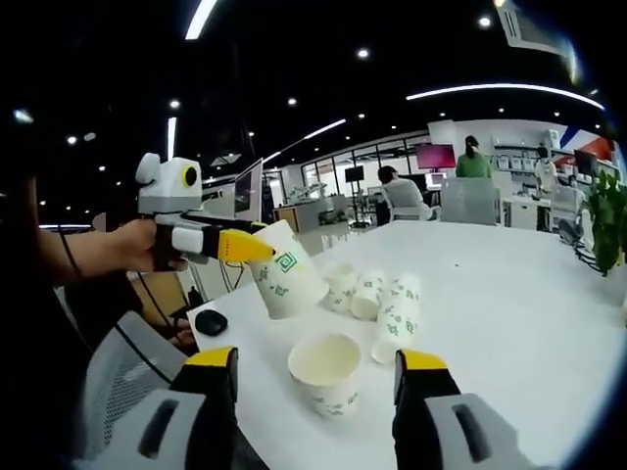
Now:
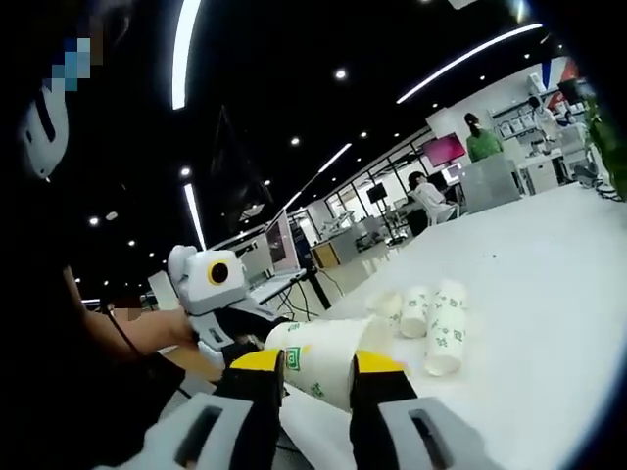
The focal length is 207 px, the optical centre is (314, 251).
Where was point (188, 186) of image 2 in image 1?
[173, 119]
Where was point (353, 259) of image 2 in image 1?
[312, 231]
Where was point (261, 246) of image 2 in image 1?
[226, 195]
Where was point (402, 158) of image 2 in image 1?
[390, 150]
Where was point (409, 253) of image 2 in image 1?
[375, 237]
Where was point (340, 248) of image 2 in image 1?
[303, 216]
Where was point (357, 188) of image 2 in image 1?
[336, 164]
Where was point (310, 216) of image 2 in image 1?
[281, 178]
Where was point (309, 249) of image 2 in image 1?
[272, 209]
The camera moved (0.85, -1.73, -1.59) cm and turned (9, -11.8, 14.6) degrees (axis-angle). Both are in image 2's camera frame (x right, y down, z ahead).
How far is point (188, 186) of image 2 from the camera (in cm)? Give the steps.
In image 1: (173, 119)
Lens distortion: too large to triangulate
Depth by eye ≈ 256.6 cm
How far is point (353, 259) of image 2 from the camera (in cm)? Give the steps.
In image 1: (312, 231)
Lens distortion: small
With the camera's turn undone = (312, 231) rotated by (-9, 11.8, -14.6) degrees = (354, 259)
Disparity in x = 354 - 353 = 1 px, too small to triangulate
Depth by eye ≈ 499.7 cm
